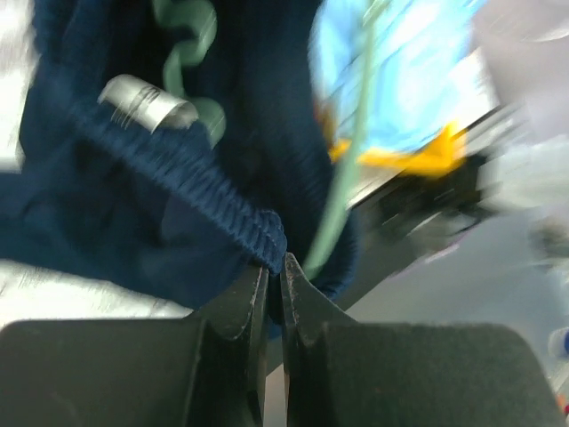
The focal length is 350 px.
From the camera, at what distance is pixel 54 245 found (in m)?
0.335

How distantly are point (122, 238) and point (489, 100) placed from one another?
2.085 feet

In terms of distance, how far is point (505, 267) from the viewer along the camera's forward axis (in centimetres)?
62.8

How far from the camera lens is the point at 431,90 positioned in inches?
17.50

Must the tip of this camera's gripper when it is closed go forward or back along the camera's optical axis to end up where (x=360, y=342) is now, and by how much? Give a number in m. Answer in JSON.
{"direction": "back", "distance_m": 0.114}

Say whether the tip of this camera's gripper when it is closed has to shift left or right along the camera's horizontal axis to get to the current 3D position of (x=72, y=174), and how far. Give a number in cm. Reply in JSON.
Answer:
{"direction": "left", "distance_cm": 19.9}

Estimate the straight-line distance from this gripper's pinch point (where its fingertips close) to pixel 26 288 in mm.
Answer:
306

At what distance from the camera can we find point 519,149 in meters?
0.399

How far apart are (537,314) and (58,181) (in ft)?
2.697

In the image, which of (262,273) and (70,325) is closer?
(70,325)

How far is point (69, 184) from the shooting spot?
1.106 feet

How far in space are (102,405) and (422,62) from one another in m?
0.498

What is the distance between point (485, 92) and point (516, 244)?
28.4 cm

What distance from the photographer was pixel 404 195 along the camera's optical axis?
20.43 inches

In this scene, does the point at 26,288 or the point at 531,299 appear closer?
the point at 26,288

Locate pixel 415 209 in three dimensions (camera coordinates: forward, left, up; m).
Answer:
(0.528, -0.210, 0.011)

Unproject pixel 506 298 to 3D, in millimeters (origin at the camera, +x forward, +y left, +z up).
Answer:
(629, -417, -149)

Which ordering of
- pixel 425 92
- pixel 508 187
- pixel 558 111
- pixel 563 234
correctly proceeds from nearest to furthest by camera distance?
pixel 508 187 → pixel 425 92 → pixel 558 111 → pixel 563 234

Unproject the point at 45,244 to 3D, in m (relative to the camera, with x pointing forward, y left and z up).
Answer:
(0.333, 0.224, -0.026)

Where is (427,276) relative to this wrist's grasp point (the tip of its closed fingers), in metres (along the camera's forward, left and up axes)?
(0.398, -0.238, -0.076)

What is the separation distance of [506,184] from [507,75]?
1.187ft

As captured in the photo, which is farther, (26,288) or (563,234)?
(563,234)

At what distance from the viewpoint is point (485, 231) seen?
60.7cm

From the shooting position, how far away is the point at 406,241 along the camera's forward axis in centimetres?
53.1

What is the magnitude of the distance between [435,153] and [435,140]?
19 mm

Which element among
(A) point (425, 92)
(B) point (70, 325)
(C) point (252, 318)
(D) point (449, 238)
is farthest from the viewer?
(D) point (449, 238)

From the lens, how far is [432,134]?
1.464 feet
